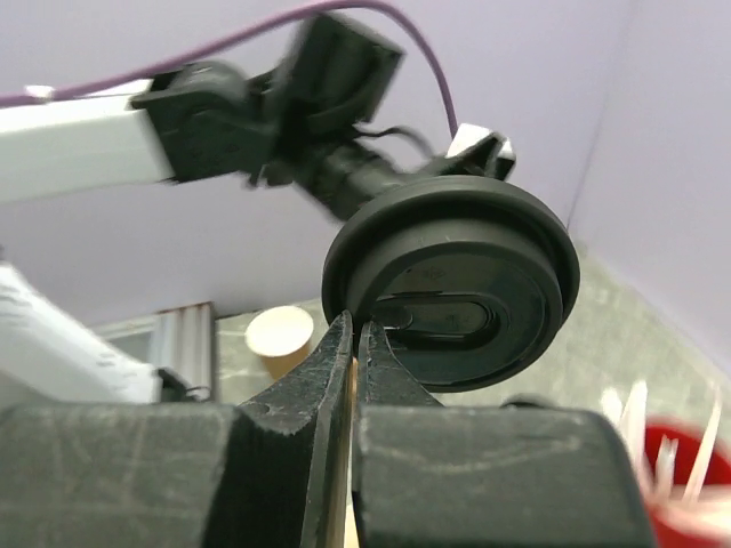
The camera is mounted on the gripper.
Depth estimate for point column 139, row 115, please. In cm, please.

26.8 cm

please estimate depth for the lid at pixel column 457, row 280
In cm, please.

14.0 cm

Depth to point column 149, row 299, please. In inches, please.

29.6 in

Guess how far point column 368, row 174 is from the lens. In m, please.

0.302 m

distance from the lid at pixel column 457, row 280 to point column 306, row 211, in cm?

61.3 cm

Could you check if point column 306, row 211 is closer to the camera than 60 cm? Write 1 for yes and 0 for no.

0

